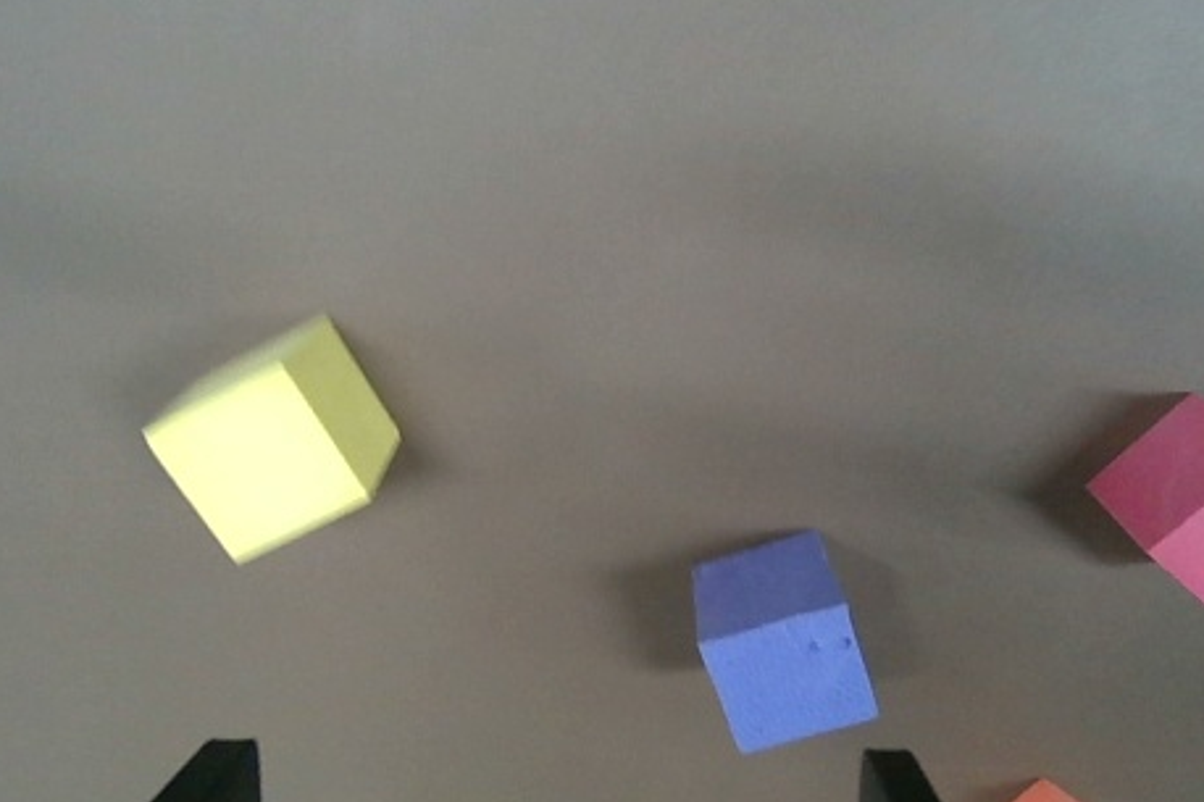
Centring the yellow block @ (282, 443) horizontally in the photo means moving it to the right.
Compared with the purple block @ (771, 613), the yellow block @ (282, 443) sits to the left in the photo.
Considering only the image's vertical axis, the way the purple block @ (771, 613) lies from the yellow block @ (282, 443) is down.
